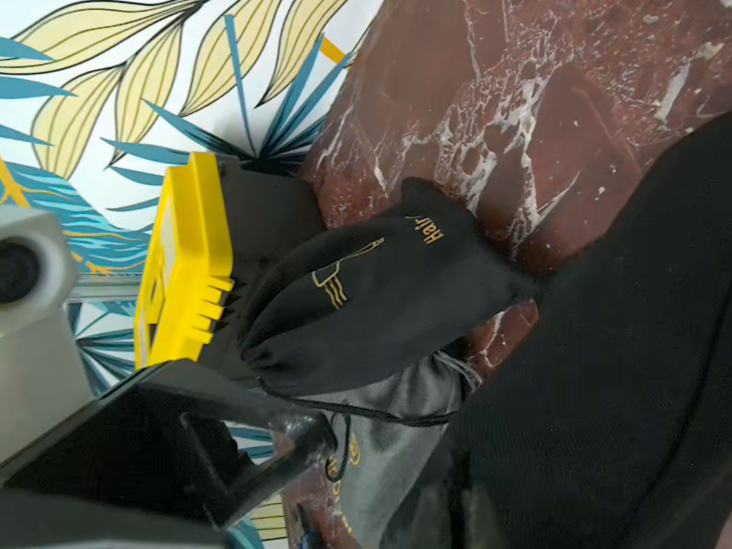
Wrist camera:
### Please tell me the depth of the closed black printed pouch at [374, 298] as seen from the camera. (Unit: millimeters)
338 mm

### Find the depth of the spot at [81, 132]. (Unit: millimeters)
659 mm

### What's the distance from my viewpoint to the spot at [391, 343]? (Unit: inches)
13.5 in

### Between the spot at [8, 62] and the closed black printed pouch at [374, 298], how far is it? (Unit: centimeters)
50.0 cm

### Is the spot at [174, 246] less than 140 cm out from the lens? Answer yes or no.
yes

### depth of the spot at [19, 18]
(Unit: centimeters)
53.6 cm

